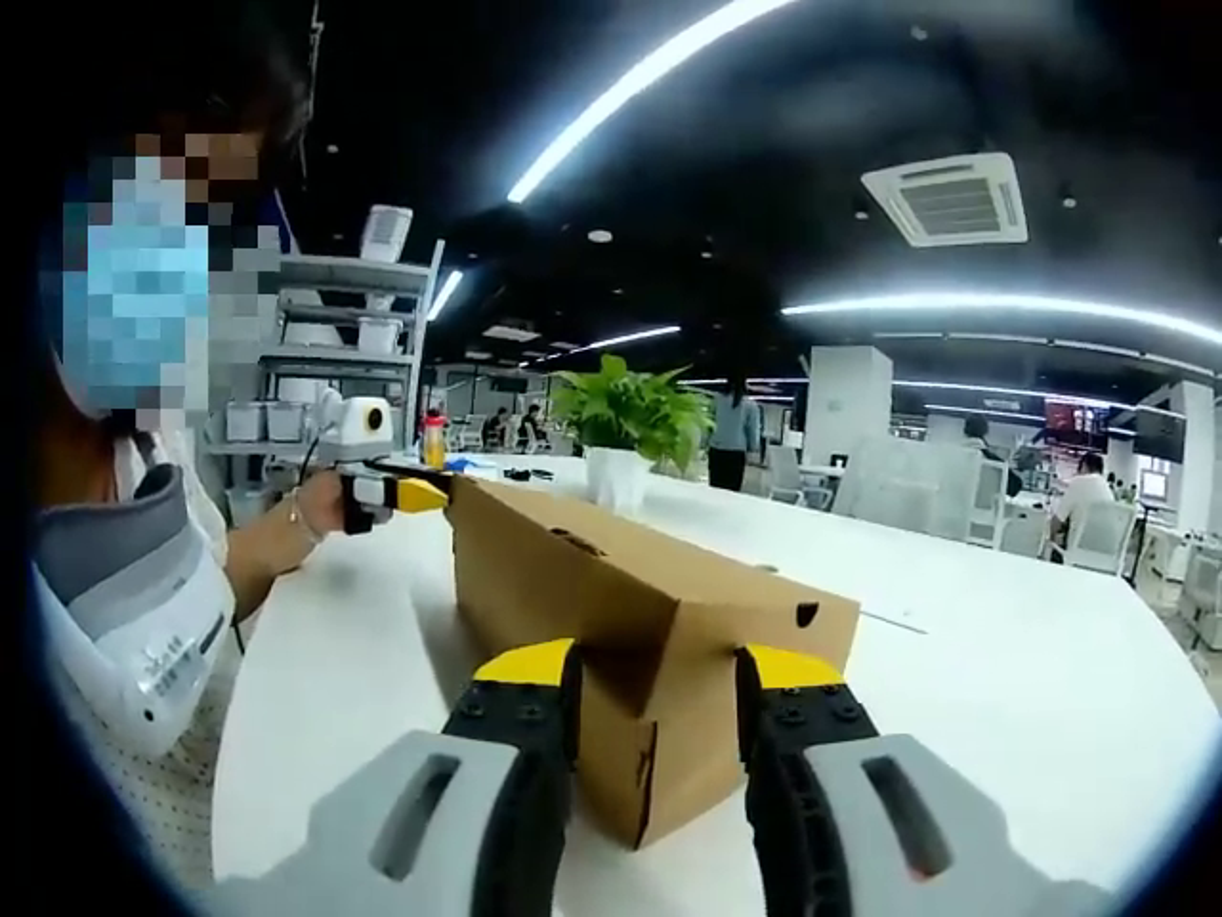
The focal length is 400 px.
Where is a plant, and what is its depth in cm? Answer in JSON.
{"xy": [617, 409], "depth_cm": 84.5}
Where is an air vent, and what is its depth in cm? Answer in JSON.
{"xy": [936, 214], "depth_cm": 161.7}
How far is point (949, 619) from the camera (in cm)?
35.2
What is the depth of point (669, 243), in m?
3.230
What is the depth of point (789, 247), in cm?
290.3
